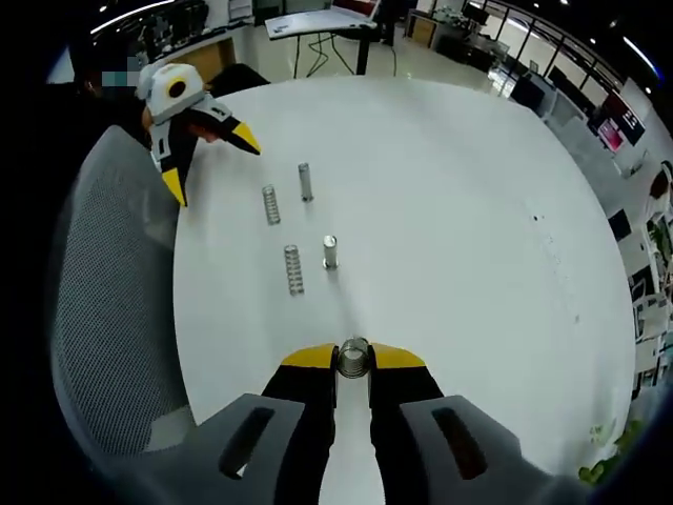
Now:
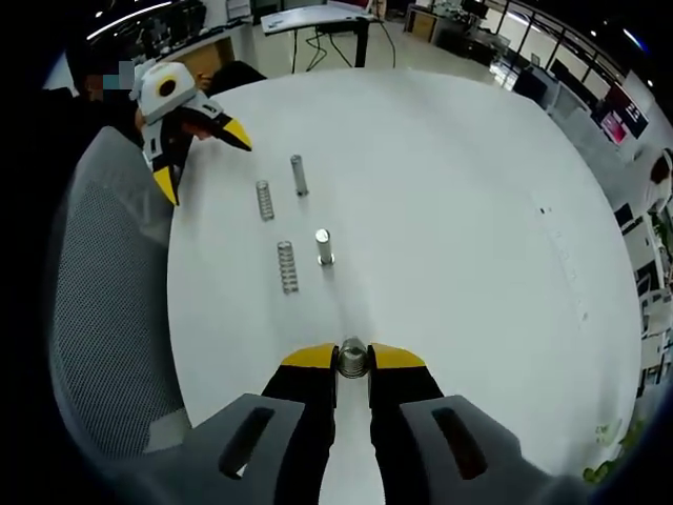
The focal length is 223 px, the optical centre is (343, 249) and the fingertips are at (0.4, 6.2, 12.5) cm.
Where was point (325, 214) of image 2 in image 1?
[329, 219]
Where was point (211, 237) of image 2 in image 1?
[218, 239]
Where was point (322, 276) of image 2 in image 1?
[327, 278]
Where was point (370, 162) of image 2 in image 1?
[372, 170]
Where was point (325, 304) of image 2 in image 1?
[329, 306]
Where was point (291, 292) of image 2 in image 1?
[297, 293]
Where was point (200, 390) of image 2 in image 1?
[203, 389]
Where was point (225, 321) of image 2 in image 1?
[231, 321]
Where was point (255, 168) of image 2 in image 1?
[262, 173]
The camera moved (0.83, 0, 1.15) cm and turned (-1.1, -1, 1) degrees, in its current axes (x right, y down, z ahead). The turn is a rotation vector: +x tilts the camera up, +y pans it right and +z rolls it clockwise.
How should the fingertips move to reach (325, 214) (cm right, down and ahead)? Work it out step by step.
Match in image 1: (329, 219)
Lens distortion: small
Corrected for the turn = (329, 219) rotated by (1.1, 1, -1) degrees = (332, 215)
Shift in x = 332 - 325 = 7 px, too small to triangulate
Depth ≈ 25.2 cm
Right of the camera = (x - centre x) · depth / focal length = (325 - 343) · 25.2 / 223 = -2.0 cm
Down from the camera = (y - centre y) · depth / focal length = (214 - 249) · 25.2 / 223 = -4.0 cm
From the fingertips = (right, down, depth) - fingertips = (-2.0, -4.0, 25.2) - (0.4, 6.2, 12.5) = (-2.4, -10.2, 12.7) cm
Between the fingers? no
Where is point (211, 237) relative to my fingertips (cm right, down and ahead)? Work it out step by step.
Match in image 1: (218, 239)
Lens distortion: too large to triangulate
Depth ≈ 23.8 cm
Right of the camera ≈ -16.1 cm
Down from the camera ≈ -1.5 cm
From the fingertips = (right, down, depth) - fingertips = (-16.1, -1.5, 23.8) - (0.4, 6.2, 12.5) = (-16.5, -7.7, 11.3) cm
Between the fingers? no
